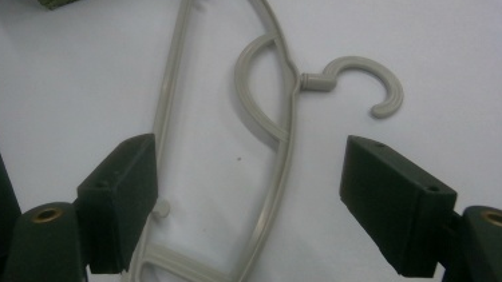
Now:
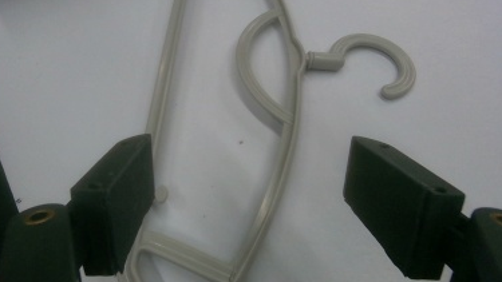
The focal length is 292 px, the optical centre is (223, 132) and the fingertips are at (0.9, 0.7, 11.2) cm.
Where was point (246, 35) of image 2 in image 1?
[245, 56]
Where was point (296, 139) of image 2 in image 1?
[291, 155]
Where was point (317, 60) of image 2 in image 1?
[311, 81]
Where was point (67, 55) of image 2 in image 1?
[73, 73]
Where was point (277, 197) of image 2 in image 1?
[274, 210]
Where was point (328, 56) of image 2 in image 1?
[321, 78]
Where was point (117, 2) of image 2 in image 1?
[121, 23]
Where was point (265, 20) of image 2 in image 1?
[262, 43]
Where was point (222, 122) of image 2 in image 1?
[222, 139]
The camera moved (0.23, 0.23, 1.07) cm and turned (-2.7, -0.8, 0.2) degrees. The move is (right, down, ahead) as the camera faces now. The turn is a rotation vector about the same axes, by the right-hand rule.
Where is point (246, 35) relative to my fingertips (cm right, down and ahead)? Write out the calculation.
Same point in image 1: (245, 56)
Lens distortion: small
Corrected for the turn = (245, 56) rotated by (2.7, 0.8, -0.2) degrees = (249, 41)
Shift in y = 41 - 35 = 6 px, too small to triangulate
Estimated depth: about 23.5 cm
Right of the camera = (x - centre x) * depth / focal length = (246 - 223) * 23.5 / 292 = 1.9 cm
Down from the camera = (y - centre y) * depth / focal length = (35 - 132) * 23.5 / 292 = -7.8 cm
Offset = (right, down, depth) - fingertips = (1.9, -7.8, 23.5) - (0.9, 0.7, 11.2) = (1.0, -8.5, 12.3) cm
Between the fingers? no
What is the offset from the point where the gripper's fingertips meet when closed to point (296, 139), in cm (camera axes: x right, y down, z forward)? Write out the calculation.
Same point in image 1: (291, 155)
Lens distortion: small
Corrected for the turn = (291, 155) rotated by (2.7, 0.8, -0.2) degrees = (295, 141)
Shift in y = 141 - 139 = 2 px, too small to triangulate
Estimated depth: about 18.8 cm
Right of the camera = (x - centre x) * depth / focal length = (296 - 223) * 18.8 / 292 = 4.7 cm
Down from the camera = (y - centre y) * depth / focal length = (139 - 132) * 18.8 / 292 = 0.5 cm
Offset = (right, down, depth) - fingertips = (4.7, 0.5, 18.8) - (0.9, 0.7, 11.2) = (3.8, -0.2, 7.6) cm
Between the fingers? no
